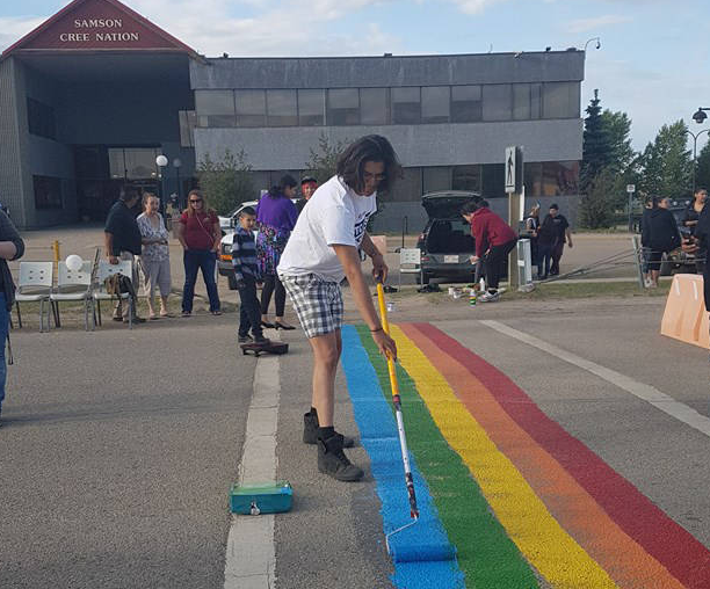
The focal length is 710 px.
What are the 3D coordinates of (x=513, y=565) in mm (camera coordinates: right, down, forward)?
(722, 1235, 3286)

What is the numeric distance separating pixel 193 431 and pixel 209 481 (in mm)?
1032

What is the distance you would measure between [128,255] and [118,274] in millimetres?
430

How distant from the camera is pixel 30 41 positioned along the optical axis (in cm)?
3513

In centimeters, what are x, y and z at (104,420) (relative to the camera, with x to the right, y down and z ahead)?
(-199, 100, 567)

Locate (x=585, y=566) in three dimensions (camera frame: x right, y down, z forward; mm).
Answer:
(1048, 1238, 3283)

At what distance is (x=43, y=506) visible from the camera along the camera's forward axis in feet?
13.2

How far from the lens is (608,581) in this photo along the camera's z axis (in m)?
3.16

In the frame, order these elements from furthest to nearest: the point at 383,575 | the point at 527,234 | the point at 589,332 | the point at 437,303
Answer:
1. the point at 527,234
2. the point at 437,303
3. the point at 589,332
4. the point at 383,575

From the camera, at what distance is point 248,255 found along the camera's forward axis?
316 inches

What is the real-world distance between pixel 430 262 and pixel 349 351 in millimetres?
6306

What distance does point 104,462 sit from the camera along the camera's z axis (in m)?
4.72

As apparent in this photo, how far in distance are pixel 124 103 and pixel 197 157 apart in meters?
13.4

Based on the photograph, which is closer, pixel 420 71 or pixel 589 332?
pixel 589 332

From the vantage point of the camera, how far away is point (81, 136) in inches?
1796

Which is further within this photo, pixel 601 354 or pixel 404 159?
pixel 404 159

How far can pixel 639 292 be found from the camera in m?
12.8

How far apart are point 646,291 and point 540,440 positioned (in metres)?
8.86

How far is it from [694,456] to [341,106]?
110 feet

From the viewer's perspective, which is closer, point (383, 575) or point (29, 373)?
point (383, 575)

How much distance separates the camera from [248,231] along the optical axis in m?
8.37

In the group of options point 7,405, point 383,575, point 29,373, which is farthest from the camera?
point 29,373

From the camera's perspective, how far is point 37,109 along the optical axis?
4029 centimetres
